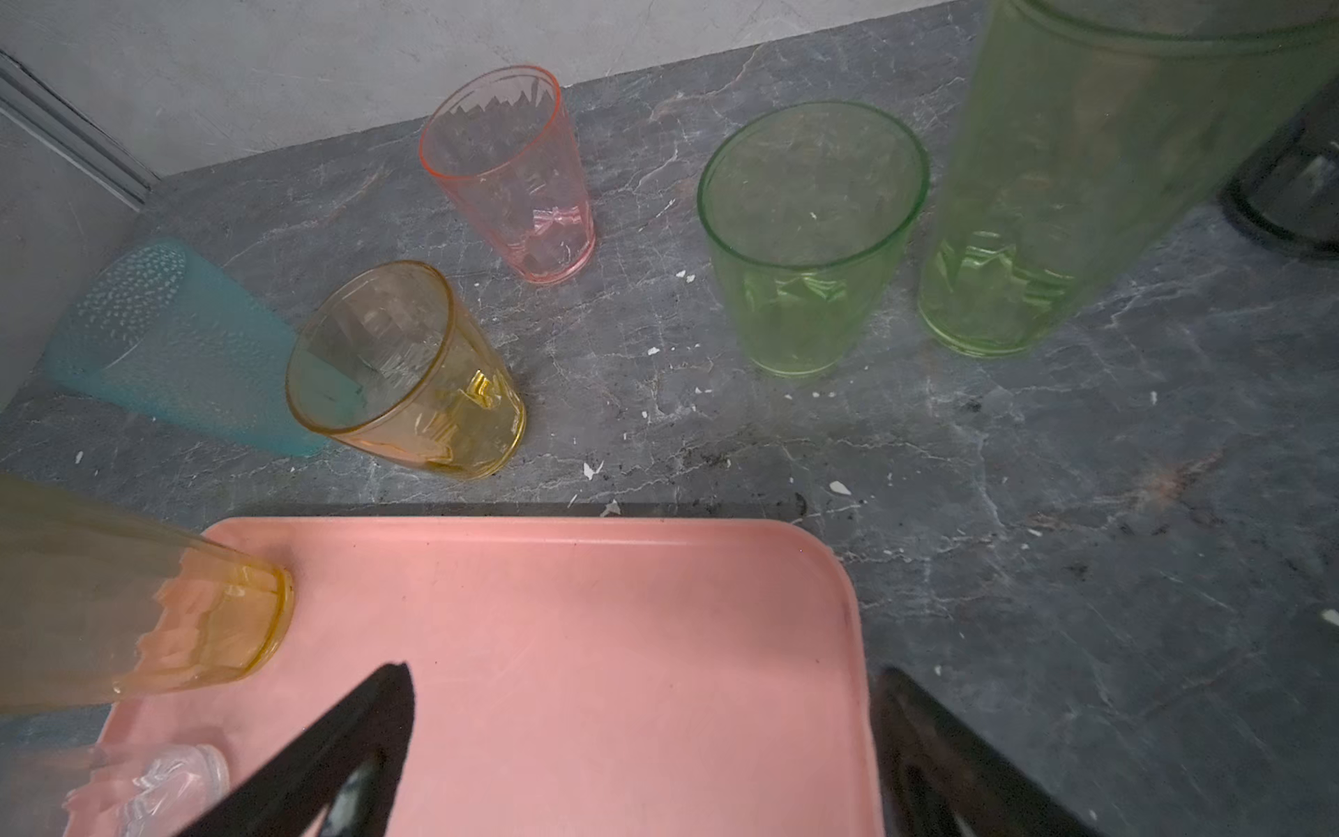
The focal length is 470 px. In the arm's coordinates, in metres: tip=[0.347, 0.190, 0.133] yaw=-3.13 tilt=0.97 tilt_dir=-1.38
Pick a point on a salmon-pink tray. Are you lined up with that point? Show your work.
Salmon-pink tray: at (634, 660)
Going straight down, the gripper lands at: (707, 683)
Error right in the image: about -0.032 m
Error up in the image: about 0.008 m
Image right, in the arm's axes = (cos(yaw), sin(yaw)) = (cos(-3.13), sin(-3.13)) = (-1.000, -0.012)
Image up, in the arm's axes = (-sin(yaw), cos(yaw)) = (0.012, -1.000)
Move = error right * image right + error up * image up = -0.032 * (-1.000, -0.012) + 0.008 * (0.012, -1.000) = (0.032, -0.008) m
Goal = tip + move = (0.347, 0.190) + (0.032, -0.008) = (0.379, 0.182) m
Length of the move = sqrt(0.032^2 + (-0.008)^2) = 0.033 m
Lined up (within 0.02 m)? 0.033 >= 0.02, so no
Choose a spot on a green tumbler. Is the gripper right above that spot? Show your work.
Green tumbler: at (1123, 100)
Going straight down, the gripper lands at: (707, 683)
Error right in the image: about 0.127 m
Error up in the image: about 0.121 m
Image right, in the arm's axes = (cos(yaw), sin(yaw)) = (cos(-3.13), sin(-3.13)) = (-1.000, -0.012)
Image up, in the arm's axes = (-sin(yaw), cos(yaw)) = (0.012, -1.000)
Move = error right * image right + error up * image up = 0.127 * (-1.000, -0.012) + 0.121 * (0.012, -1.000) = (-0.126, -0.123) m
Goal = tip + move = (0.347, 0.190) + (-0.126, -0.123) = (0.221, 0.067) m
Length of the move = sqrt((-0.126)^2 + (-0.123)^2) = 0.176 m
Lined up (within 0.02 m)? 0.176 >= 0.02, so no
